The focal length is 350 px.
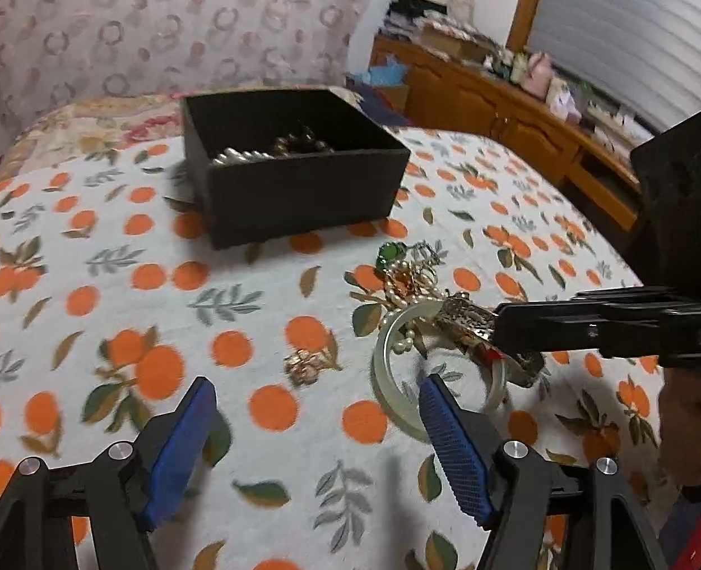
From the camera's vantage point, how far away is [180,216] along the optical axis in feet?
0.677

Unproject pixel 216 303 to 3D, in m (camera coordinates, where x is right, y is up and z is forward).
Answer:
(-0.069, -0.010, 0.168)

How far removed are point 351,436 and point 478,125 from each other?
1669mm

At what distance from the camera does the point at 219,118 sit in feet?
0.790

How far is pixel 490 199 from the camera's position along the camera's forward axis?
0.319 meters

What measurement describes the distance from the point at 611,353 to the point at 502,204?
24.8 cm

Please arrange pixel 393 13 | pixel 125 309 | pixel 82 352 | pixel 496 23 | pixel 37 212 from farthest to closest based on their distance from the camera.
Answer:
pixel 393 13
pixel 496 23
pixel 37 212
pixel 125 309
pixel 82 352

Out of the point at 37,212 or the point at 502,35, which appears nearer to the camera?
the point at 37,212

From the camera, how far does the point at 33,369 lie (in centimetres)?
11.2

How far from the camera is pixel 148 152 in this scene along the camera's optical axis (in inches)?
10.05

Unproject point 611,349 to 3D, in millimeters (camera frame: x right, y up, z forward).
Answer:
(102, -24, 103)

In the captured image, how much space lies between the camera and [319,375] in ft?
0.510

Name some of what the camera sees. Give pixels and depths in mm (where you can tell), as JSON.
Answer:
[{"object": "orange-print cloth", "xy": [94, 303], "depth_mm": 148}, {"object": "small gold brooch", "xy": [304, 362], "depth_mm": 158}, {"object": "pale jade bangle", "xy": [383, 368]}, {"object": "wooden dresser", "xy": [515, 118], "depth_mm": 1268}, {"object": "black box", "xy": [292, 179], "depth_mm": 181}]

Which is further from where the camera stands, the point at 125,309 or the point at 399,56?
the point at 399,56

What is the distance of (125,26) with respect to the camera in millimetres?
1127

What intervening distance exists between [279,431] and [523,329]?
0.349 ft

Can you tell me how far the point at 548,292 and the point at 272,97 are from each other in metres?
0.273

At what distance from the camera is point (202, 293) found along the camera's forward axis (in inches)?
6.71
